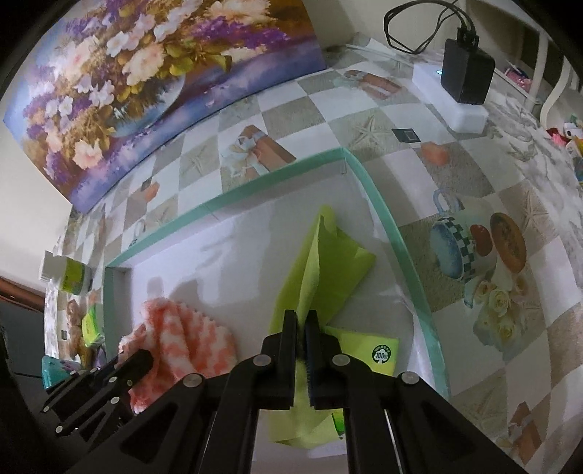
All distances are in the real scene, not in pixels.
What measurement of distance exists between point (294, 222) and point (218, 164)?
0.12 metres

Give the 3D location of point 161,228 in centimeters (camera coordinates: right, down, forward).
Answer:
(-12.5, -2.7, 18.1)

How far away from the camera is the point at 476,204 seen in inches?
5.38

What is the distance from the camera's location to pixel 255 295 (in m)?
0.16

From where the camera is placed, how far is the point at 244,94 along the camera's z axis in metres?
0.26

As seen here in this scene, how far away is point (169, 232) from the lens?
0.19 meters

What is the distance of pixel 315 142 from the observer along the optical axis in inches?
7.56

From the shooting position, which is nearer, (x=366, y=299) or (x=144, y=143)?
(x=366, y=299)

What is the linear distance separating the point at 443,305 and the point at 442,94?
0.703 feet

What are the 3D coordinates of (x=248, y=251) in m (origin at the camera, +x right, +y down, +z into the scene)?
(-0.037, -0.005, 0.175)

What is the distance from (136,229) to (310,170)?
236mm

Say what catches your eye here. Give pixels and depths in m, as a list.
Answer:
- pink cloth (182, 335): 0.152 m
- lime-green cloth (324, 270): 0.134 m

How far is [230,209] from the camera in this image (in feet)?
0.60

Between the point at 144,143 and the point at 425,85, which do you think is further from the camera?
the point at 144,143

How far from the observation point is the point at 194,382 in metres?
0.06

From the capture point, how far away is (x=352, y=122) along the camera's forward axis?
0.618 feet

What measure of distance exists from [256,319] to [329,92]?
26.0cm

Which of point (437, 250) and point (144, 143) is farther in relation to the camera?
point (144, 143)
